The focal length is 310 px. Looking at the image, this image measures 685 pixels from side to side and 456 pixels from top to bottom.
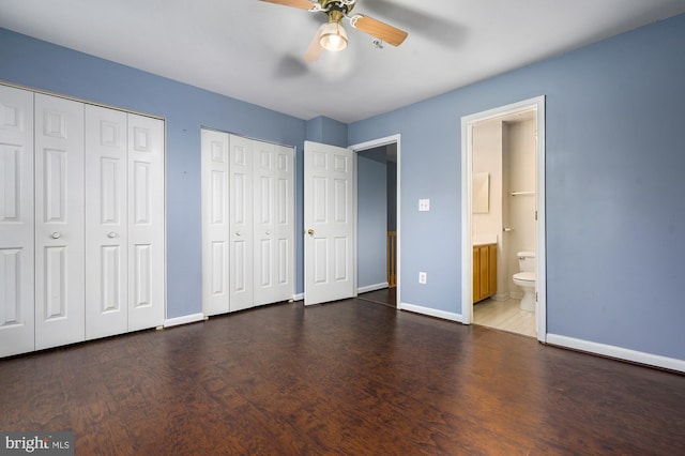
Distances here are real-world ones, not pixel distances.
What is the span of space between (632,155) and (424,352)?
85.4 inches

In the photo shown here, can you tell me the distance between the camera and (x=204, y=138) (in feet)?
11.2

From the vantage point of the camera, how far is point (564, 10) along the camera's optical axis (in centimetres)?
211

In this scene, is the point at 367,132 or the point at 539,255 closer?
the point at 539,255

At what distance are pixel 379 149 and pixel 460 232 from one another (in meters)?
2.13

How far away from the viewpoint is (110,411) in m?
1.71

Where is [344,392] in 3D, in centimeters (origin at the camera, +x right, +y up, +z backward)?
(1, -101, -192)

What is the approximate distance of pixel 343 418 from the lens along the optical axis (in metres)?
1.67

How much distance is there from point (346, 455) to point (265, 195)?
3.06 m

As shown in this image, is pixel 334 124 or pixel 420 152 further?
pixel 334 124

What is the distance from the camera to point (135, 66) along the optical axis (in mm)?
2904

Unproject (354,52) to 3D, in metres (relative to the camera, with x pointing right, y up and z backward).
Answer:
(0.10, 1.48, -2.65)

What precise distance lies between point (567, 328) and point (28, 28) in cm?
483

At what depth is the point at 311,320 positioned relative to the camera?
3383 millimetres

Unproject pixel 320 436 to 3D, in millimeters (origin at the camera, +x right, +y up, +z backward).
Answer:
(-107, -1011, -1523)

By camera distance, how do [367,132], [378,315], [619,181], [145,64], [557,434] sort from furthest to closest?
[367,132], [378,315], [145,64], [619,181], [557,434]

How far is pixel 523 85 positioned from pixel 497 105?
0.87 feet

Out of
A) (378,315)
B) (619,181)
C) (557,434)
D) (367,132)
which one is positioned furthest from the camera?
(367,132)

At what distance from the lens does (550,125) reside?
271 centimetres

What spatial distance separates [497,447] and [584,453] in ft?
1.23

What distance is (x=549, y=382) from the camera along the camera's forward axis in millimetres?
2045

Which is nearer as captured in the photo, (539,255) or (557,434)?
(557,434)

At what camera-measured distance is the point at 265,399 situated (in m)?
1.84
